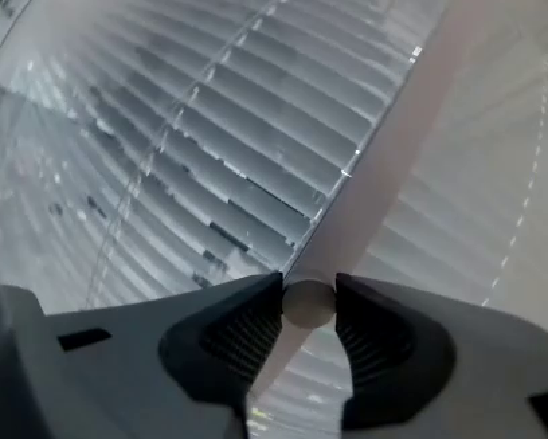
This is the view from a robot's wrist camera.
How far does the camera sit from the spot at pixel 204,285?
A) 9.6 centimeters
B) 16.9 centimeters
B
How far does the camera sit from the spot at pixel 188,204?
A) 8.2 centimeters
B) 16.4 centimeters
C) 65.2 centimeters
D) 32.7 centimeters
B
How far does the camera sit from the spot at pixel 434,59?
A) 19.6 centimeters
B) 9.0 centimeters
B
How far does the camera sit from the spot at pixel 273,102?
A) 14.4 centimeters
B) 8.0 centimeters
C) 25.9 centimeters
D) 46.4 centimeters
A
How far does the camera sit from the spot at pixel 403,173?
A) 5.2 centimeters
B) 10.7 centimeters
B
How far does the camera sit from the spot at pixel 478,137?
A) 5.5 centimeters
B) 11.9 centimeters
B
